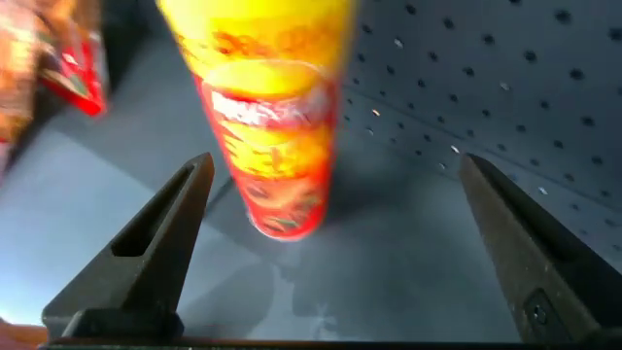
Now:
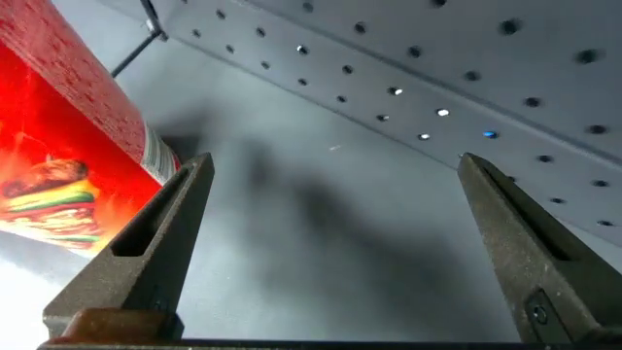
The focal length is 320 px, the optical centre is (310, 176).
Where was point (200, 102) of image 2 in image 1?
hidden
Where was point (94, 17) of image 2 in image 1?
hidden
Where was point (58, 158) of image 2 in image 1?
[313, 183]
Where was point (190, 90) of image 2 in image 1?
hidden
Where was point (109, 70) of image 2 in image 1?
hidden
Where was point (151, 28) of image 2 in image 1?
hidden
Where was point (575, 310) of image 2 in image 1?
on the gripper
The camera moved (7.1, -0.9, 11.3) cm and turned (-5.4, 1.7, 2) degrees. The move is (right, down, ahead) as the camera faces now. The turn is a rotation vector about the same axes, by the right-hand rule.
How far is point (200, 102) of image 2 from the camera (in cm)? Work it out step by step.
In image 1: hidden, so can't triangulate
Depth by eye ≈ 18.6 cm
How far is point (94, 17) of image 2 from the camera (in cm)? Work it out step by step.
In image 1: hidden, so can't triangulate
Depth by eye ≈ 22.4 cm
